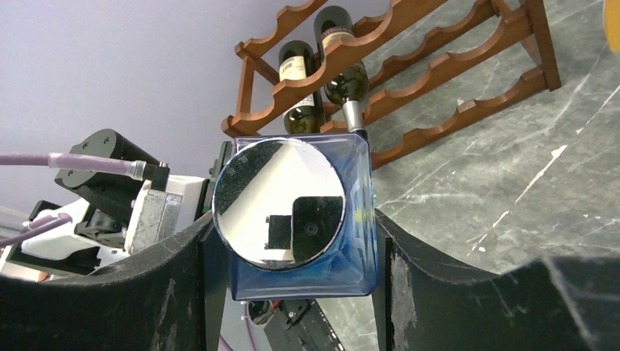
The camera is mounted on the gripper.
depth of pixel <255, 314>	63.8 centimetres
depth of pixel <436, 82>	44.4 centimetres
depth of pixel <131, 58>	61.4 centimetres
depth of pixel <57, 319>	5.0 centimetres
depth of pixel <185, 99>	69.3 centimetres
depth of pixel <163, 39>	62.0 centimetres
